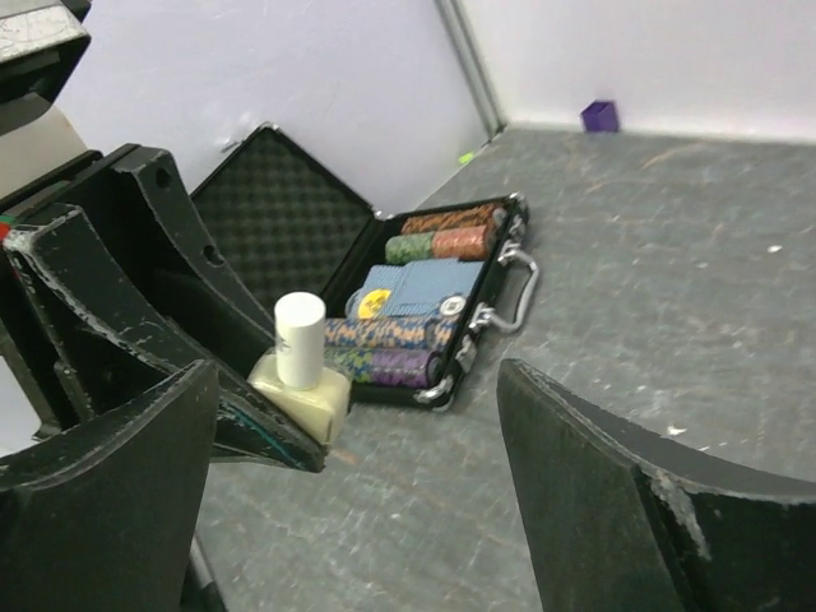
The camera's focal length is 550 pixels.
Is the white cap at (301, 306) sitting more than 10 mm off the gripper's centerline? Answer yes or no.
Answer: Yes.
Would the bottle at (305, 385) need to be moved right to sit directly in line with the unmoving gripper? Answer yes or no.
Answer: Yes.
